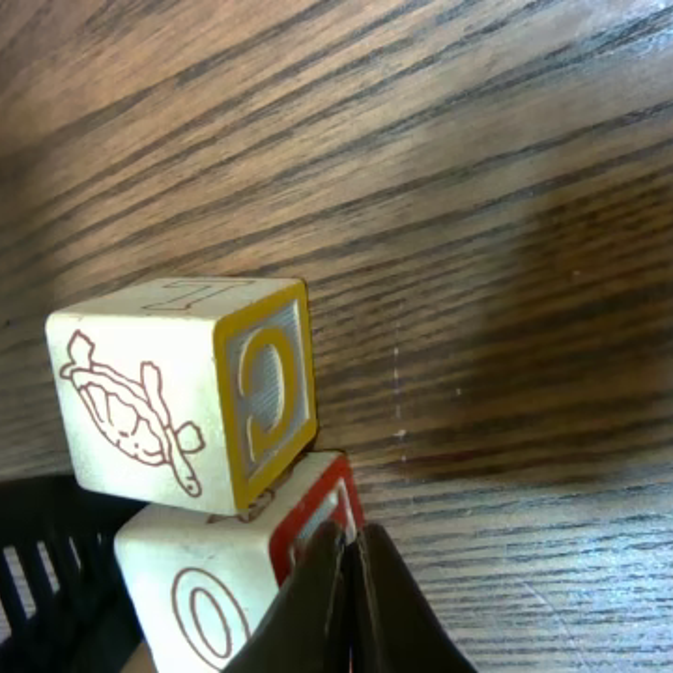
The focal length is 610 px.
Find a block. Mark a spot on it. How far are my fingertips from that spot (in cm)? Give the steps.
Where the fingertips would meet: at (346, 557), depth: about 9.5 cm
Block: at (180, 354), depth: about 8.2 cm
Ahead = object depth - fingertip depth = 8.2 - 9.5 = -1.3 cm
Right of the fingertips: about -2.2 cm
Down from the fingertips: about -3.2 cm
Total distance = sqrt(ahead^2 + right^2 + down^2) = sqrt((-1.3)^2 + (-2.2)^2 + (-3.2)^2) = 4.1 cm
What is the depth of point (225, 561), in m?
0.090
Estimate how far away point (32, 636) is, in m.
0.096
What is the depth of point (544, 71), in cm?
8.3
